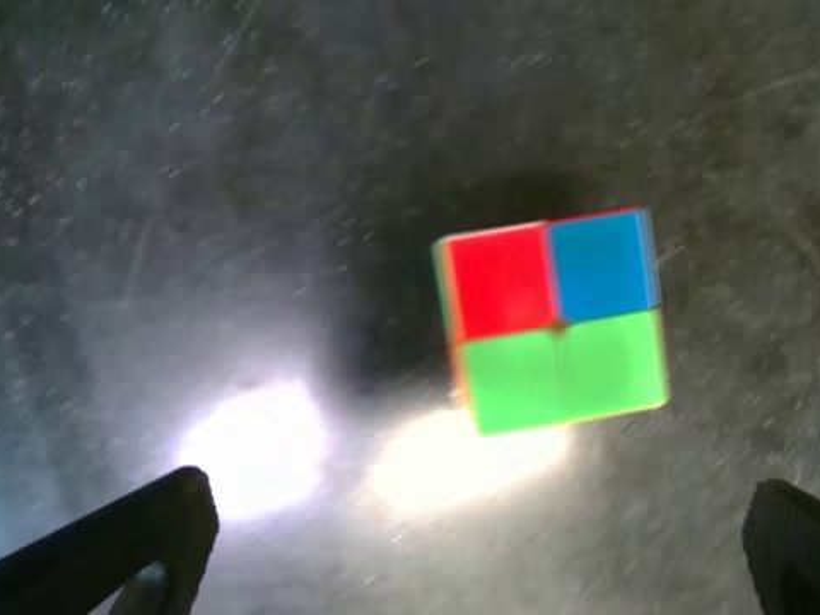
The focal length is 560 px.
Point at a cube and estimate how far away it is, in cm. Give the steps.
Position in the image: (545, 282)
Opposite edges: (448, 339), (659, 305)
Span in pixels = sqrt((659 - 448)^2 + (339 - 305)^2) = 214 px
True span ≈ 5.4 cm
Distance = focal length * true span / span in pixels = 560 * 5.4 / 214 = 14.1 cm
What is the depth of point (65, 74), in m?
0.17
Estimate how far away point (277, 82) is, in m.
0.18
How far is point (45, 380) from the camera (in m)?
0.18
